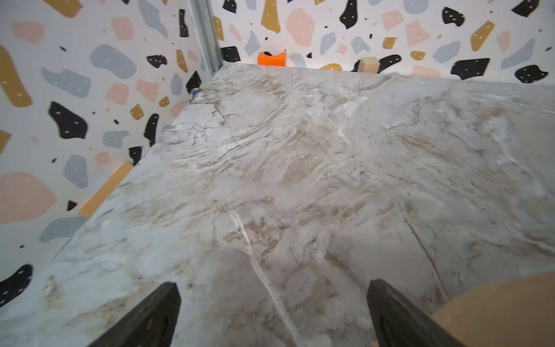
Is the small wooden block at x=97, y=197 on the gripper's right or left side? Left.
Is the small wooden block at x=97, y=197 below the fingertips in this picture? No.
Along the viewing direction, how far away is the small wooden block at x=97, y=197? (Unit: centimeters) Approx. 26 cm.
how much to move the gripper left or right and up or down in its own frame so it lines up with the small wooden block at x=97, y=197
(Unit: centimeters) Left 23 cm, then down 5 cm.
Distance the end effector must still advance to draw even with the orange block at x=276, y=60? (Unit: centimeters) Approx. 41 cm.
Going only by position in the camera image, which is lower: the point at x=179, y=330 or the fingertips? The point at x=179, y=330.
